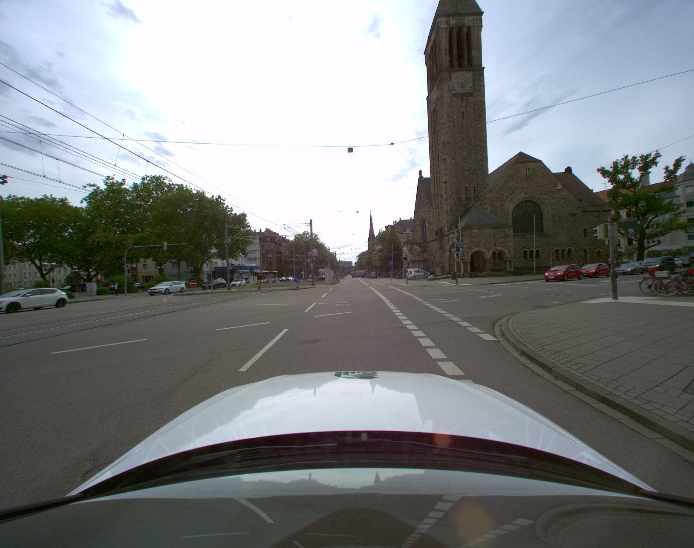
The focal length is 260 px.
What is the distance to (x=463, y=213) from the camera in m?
40.8

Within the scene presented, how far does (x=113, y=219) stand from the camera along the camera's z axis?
169 feet

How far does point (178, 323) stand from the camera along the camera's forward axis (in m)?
8.55

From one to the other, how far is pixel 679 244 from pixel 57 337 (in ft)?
325

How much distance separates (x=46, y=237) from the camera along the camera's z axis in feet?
169

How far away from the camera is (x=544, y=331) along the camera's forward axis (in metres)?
5.51

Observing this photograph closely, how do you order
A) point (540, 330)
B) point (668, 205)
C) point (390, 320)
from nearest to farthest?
point (540, 330) < point (390, 320) < point (668, 205)

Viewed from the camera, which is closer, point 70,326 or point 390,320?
point 390,320

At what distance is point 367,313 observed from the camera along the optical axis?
9.35 meters

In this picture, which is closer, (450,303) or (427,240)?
(450,303)

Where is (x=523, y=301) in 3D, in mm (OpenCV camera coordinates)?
(7716, 1187, 11249)

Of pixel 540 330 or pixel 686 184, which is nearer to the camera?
pixel 540 330

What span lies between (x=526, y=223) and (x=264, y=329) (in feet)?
161

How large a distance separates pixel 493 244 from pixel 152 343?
38.4 meters

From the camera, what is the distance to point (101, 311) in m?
13.3

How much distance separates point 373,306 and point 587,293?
10486mm

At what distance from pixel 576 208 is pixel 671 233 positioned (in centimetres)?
4230

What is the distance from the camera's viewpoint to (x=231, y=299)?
55.3 ft

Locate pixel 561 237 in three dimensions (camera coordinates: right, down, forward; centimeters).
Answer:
(3525, -583, 4207)

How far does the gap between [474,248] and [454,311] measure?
2962 centimetres

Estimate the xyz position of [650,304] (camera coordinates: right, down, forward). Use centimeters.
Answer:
(965, 97, 812)

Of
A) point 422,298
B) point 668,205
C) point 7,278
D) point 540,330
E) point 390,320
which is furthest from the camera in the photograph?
point 668,205

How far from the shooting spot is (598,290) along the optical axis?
1403 centimetres
